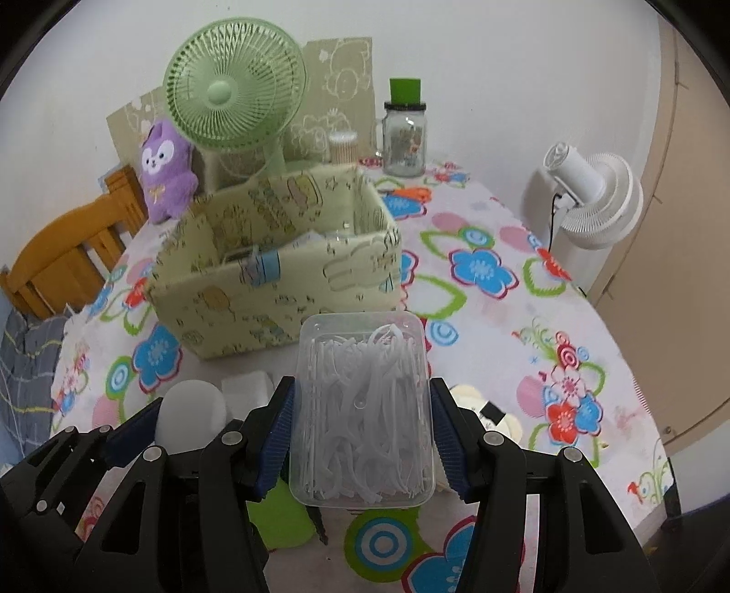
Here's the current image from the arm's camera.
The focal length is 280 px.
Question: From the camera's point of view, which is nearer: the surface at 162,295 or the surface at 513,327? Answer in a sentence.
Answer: That's the surface at 162,295.

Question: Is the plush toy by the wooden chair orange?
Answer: No, it's purple.

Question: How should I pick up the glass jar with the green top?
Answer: Grip it gently but firmly around its glass body and keep it upright, rather than lifting it by the top.

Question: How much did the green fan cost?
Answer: Can't tell from the photo.

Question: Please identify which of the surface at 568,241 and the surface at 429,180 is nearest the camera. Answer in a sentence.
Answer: The closer one is the surface at 429,180.

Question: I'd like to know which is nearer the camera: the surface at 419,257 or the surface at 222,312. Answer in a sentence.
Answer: It looks like the surface at 222,312 is nearer.

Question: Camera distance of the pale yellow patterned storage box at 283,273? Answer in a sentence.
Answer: That's 7.0 inches.

